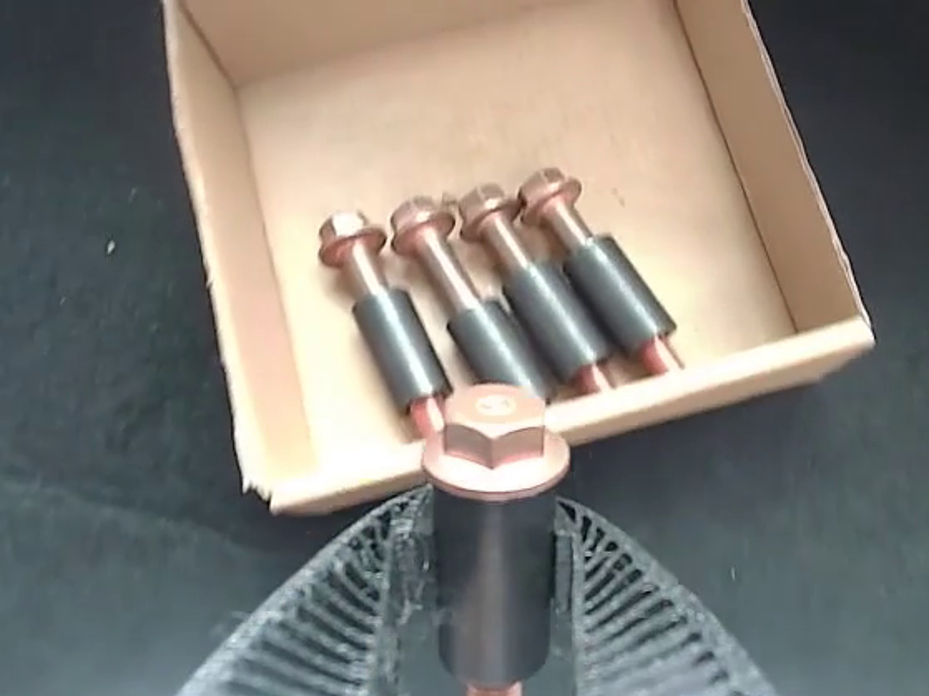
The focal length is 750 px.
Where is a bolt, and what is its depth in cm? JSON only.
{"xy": [421, 223], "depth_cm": 23.7}
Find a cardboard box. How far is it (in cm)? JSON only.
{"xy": [321, 107], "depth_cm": 26.3}
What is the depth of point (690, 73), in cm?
26.1
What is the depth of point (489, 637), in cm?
12.4
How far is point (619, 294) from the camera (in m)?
0.224
